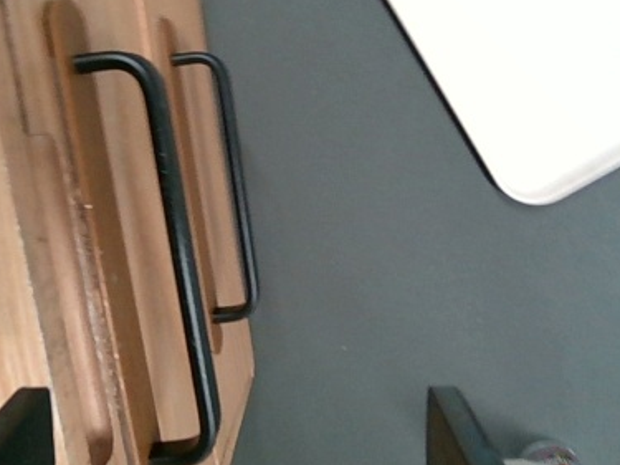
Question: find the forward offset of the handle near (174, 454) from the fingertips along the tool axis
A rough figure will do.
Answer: 4 inches along the approach axis.

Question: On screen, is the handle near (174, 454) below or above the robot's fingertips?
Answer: In the image, the handle near (174, 454) is below the robot's fingertips.

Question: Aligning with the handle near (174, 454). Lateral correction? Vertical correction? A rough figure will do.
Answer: 1 inch to the left and 3 inches down, roughly.

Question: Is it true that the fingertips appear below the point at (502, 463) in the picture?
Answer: No.

